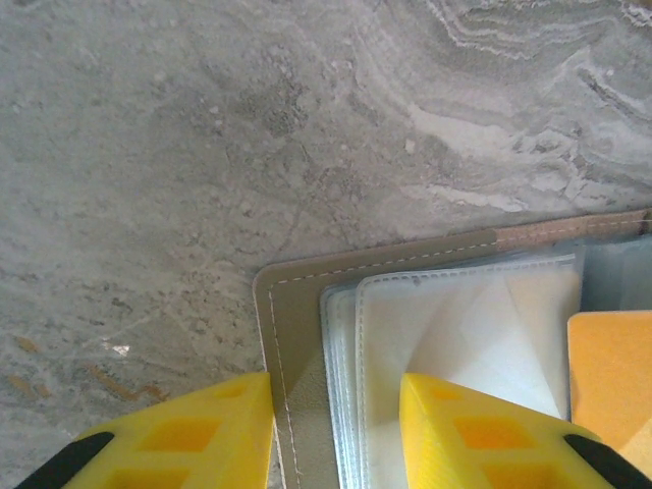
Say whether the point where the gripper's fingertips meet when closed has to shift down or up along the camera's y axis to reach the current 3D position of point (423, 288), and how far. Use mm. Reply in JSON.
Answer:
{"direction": "up", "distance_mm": 25}

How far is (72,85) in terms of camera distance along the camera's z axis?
0.227 feet

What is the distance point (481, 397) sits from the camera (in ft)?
0.246

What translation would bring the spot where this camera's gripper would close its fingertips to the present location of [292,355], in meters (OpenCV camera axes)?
(-0.010, -0.009, 0.001)

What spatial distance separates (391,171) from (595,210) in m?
0.059

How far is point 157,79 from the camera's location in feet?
0.236

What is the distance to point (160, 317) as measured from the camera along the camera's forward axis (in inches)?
3.32

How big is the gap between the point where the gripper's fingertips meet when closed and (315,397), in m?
0.007

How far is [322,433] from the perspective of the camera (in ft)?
0.329

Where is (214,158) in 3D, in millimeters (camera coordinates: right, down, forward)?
(-23, -17, 78)

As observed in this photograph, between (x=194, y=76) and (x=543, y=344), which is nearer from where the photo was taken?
(x=194, y=76)

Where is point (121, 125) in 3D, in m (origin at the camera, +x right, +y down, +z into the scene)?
(-0.038, -0.022, 0.073)

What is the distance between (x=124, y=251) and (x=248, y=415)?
0.040m

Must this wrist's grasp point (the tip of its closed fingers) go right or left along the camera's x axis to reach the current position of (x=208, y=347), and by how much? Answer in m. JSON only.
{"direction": "left", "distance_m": 0.029}

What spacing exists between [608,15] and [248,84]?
83 millimetres

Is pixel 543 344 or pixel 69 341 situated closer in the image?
pixel 69 341

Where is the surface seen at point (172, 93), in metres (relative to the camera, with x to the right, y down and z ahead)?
(-0.029, -0.028, 0.073)

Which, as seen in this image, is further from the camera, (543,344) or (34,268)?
(543,344)

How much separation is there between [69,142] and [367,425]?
0.088 m

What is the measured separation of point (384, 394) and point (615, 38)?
100mm

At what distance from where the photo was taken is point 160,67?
0.072 m

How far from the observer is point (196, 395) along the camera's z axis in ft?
0.253

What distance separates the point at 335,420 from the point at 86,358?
0.191 feet

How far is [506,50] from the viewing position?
0.086 m

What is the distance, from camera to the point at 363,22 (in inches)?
3.06
